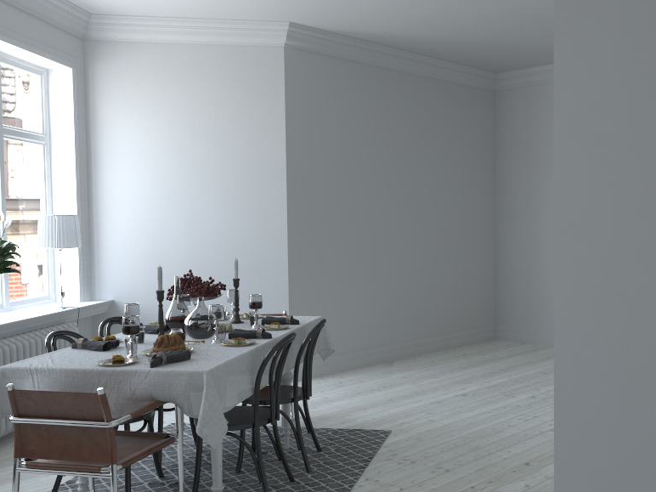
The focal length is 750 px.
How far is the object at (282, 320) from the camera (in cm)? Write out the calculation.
Endpoints: (261, 320), (299, 320)
Real size ≈ 25.1 cm
Size in pixels = 299 - 261 = 38 px
Depth = focal length * real size / size in pixels = 750 * 25.1 / 38 = 495.4 cm
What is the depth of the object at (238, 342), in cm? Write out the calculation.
Endpoints: (221, 342), (255, 341)
Real size ≈ 19.2 cm
Size in pixels = sqrt((255 - 221)^2 + (342 - 341)^2) = 34 px
Depth = focal length * real size / size in pixels = 750 * 19.2 / 34 = 423.5 cm
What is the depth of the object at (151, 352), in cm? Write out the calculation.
Endpoints: (141, 352), (191, 350)
Real size ≈ 26.0 cm
Size in pixels = sqrt((191 - 141)^2 + (352 - 350)^2) = 50 px
Depth = focal length * real size / size in pixels = 750 * 26.0 / 50 = 390.0 cm
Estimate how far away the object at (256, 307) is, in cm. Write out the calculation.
Endpoints: (255, 293), (255, 329)
Real size ≈ 23.1 cm
Size in pixels = 329 - 293 = 36 px
Depth = focal length * real size / size in pixels = 750 * 23.1 / 36 = 481.2 cm
